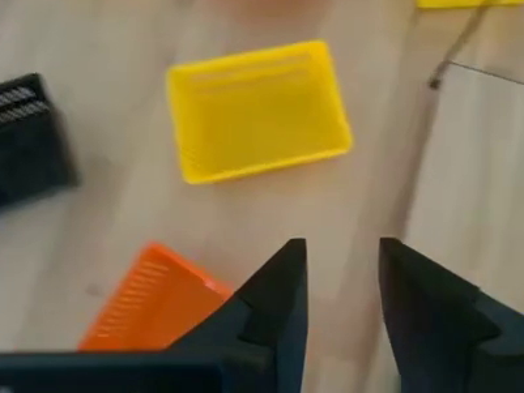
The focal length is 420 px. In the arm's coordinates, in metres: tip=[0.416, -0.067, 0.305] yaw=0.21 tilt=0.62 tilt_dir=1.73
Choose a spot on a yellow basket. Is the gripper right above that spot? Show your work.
Yellow basket: at (256, 101)
Going straight down, the gripper lands at: (306, 291)
Gap right in the image ≈ -0.053 m
Gap up in the image ≈ 0.197 m
Image right, in the arm's axes = (cos(yaw), sin(yaw)) = (cos(0.21), sin(0.21)) = (0.978, 0.208)
Image up, in the arm's axes = (-sin(yaw), cos(yaw)) = (-0.208, 0.978)
Move = gap right × image right + gap up × image up = -0.053 × (0.978, 0.208) + 0.197 × (-0.208, 0.978) = (-0.093, 0.182) m
Target = tip + move = (0.416, -0.067) + (-0.093, 0.182) = (0.323, 0.115) m
Length of the move = √((-0.093)² + 0.182²) = 0.204 m
Lined up (within 0.02 m)? 0.204 ≥ 0.02, so no
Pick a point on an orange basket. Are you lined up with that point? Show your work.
Orange basket: at (169, 295)
Going straight down, the gripper lands at: (306, 291)
Gap right in the image ≈ -0.132 m
Gap up in the image ≈ -0.005 m
Image right, in the arm's axes = (cos(yaw), sin(yaw)) = (cos(0.21), sin(0.21)) = (0.978, 0.208)
Image up, in the arm's axes = (-sin(yaw), cos(yaw)) = (-0.208, 0.978)
Move = gap right × image right + gap up × image up = -0.132 × (0.978, 0.208) + (-0.005) × (-0.208, 0.978) = (-0.128, -0.032) m
Target = tip + move = (0.416, -0.067) + (-0.128, -0.032) = (0.288, -0.099) m
Length of the move = √((-0.128)² + (-0.032)²) = 0.132 m
Lined up (within 0.02 m)? 0.132 ≥ 0.02, so no
